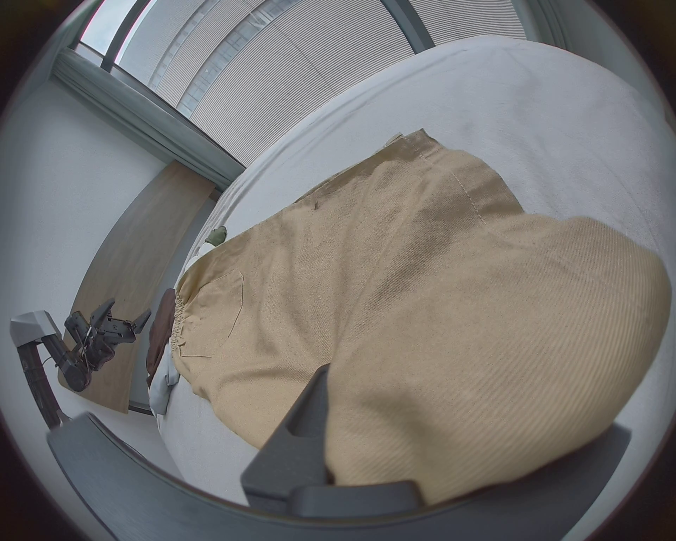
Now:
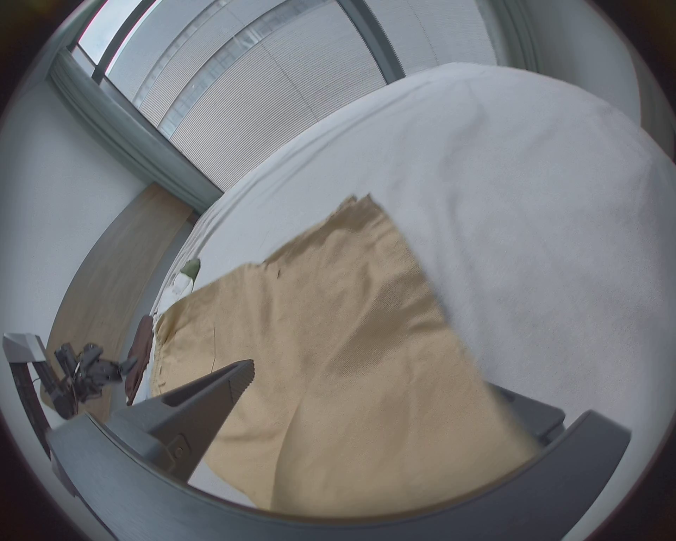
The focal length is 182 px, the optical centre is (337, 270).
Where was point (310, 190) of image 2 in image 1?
[350, 140]
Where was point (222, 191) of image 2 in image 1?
[245, 166]
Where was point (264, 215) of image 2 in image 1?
[298, 170]
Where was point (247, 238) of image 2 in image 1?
[279, 194]
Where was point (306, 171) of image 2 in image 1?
[342, 127]
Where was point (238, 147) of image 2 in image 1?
[261, 121]
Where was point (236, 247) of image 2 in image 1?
[267, 204]
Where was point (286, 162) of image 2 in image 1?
[315, 126]
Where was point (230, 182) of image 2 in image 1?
[253, 157]
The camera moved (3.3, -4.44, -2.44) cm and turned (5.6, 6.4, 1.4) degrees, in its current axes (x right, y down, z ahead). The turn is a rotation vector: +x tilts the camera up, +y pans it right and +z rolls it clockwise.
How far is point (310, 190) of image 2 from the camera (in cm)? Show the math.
Same point in image 1: (350, 140)
Lens distortion: too large to triangulate
Depth ~ 29.9 cm
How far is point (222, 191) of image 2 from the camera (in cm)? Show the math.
Same point in image 1: (245, 166)
Lens distortion: too large to triangulate
Depth ~ 114.0 cm
